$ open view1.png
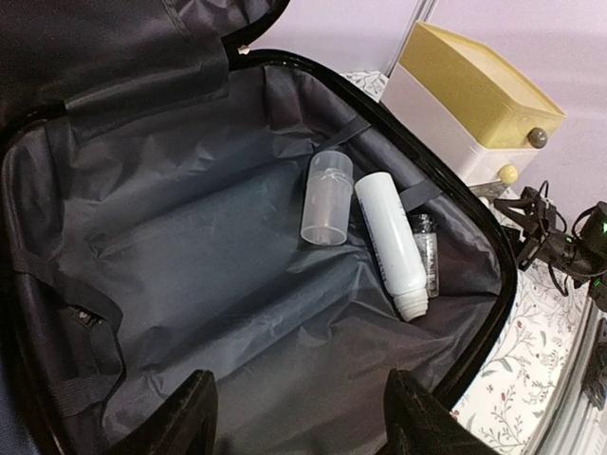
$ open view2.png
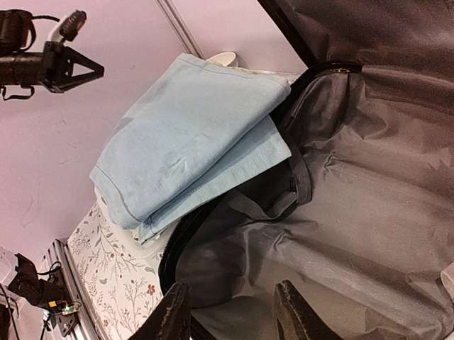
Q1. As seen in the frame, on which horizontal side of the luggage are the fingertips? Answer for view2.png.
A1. left

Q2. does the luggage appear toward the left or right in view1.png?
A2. left

